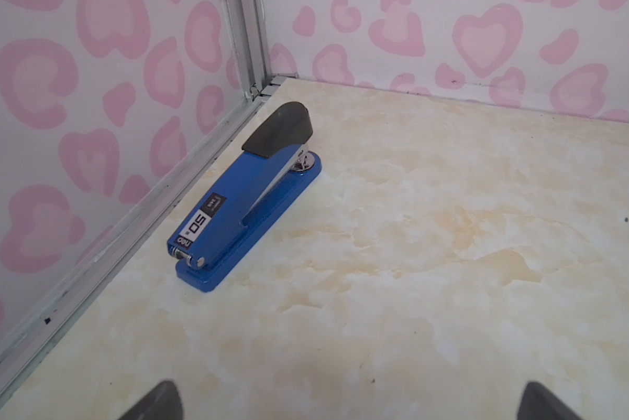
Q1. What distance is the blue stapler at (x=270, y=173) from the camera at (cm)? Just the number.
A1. 26.9

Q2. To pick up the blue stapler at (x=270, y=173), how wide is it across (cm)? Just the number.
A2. 5.3

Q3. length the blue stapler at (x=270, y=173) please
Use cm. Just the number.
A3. 14.6

